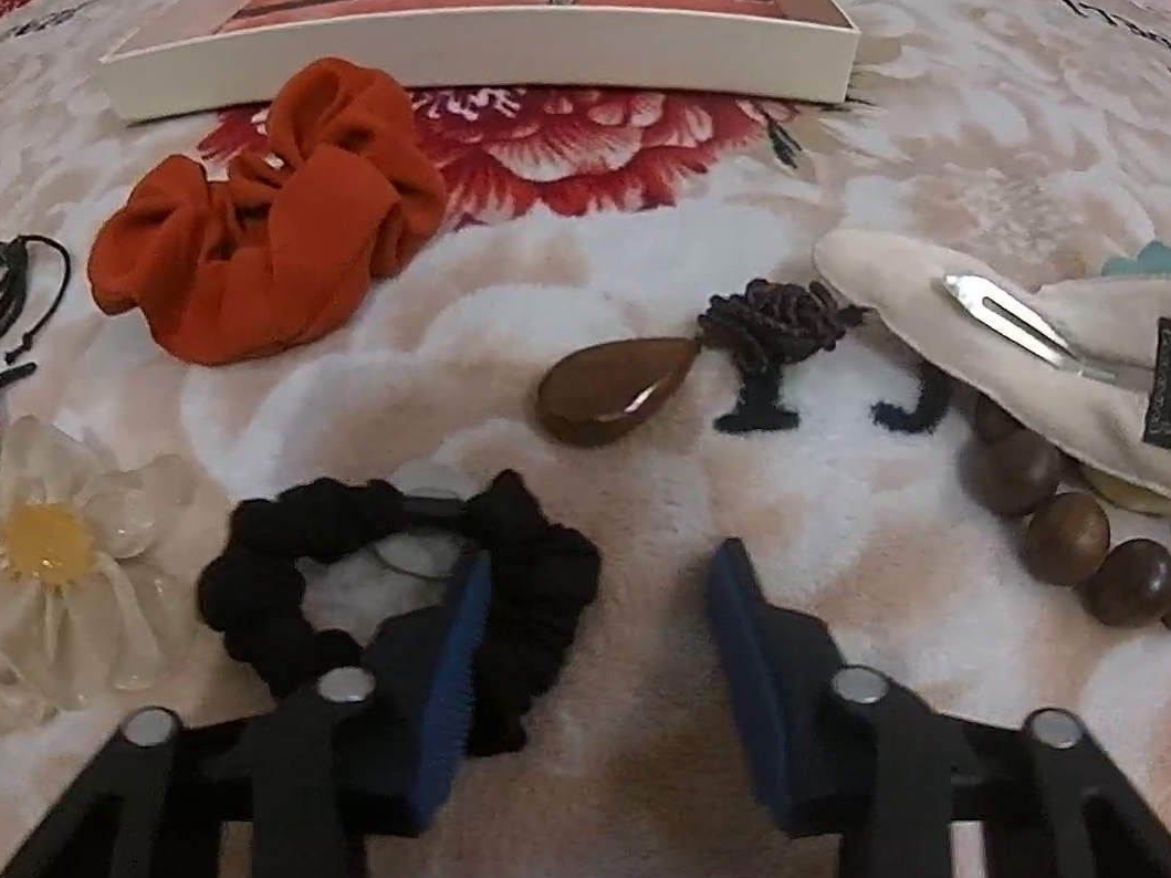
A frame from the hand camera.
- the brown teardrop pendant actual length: 1.3 inches.
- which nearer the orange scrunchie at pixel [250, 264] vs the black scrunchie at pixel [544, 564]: The black scrunchie.
